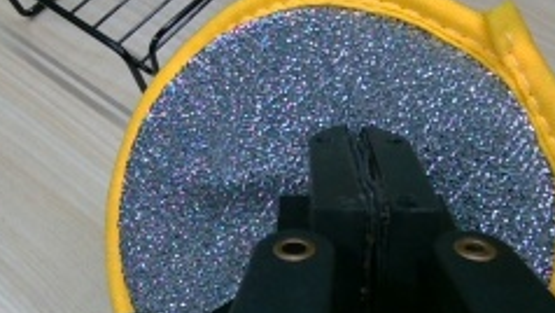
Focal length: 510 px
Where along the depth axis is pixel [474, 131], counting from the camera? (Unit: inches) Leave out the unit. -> 4.5
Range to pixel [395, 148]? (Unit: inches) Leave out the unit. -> 3.9
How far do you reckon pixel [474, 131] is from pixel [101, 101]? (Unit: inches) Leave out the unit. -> 8.8
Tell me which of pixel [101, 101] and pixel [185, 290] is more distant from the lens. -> pixel [101, 101]
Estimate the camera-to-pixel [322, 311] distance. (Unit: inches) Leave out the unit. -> 2.4
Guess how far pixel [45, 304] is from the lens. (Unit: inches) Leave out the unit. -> 9.4
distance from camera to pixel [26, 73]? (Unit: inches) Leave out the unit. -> 11.7
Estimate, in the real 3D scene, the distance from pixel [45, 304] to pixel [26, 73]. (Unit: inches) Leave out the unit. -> 5.3
